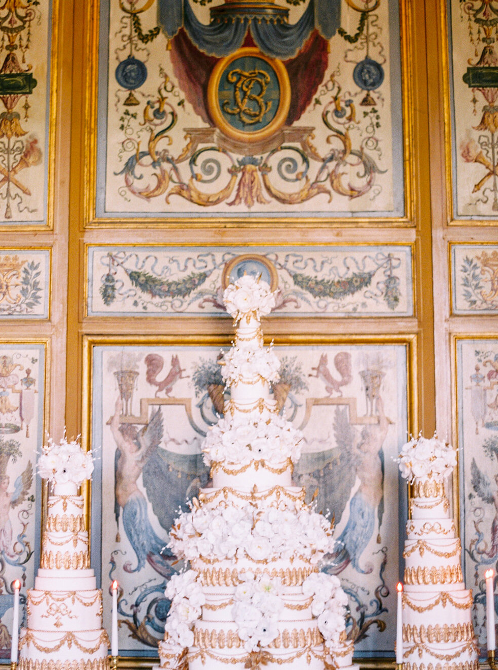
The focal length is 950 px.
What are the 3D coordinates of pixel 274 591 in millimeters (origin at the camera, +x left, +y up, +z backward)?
(-125, -1256, -4626)

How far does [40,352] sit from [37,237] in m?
0.74

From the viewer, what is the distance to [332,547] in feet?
16.2

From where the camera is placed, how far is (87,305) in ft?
19.5

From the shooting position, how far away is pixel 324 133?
20.0 feet

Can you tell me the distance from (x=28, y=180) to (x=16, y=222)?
0.94 feet

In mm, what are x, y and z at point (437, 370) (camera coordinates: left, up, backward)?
(-1154, -218, -5807)

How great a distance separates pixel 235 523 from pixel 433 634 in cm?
115

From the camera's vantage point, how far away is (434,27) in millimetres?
6141

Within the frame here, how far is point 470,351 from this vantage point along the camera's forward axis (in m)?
5.84

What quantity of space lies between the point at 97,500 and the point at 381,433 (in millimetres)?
1768

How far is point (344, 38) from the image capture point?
20.3ft

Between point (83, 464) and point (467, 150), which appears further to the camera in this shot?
point (467, 150)

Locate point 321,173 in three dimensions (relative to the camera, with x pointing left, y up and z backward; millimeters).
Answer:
(-460, 1030, -6044)

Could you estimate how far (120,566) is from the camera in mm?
5656

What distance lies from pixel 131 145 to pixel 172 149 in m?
0.26

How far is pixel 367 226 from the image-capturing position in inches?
235

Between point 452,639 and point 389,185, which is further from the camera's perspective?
point 389,185

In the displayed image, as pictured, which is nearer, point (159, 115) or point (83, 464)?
point (83, 464)

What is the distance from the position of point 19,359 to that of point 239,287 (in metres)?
1.59

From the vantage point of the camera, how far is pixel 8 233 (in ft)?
19.8
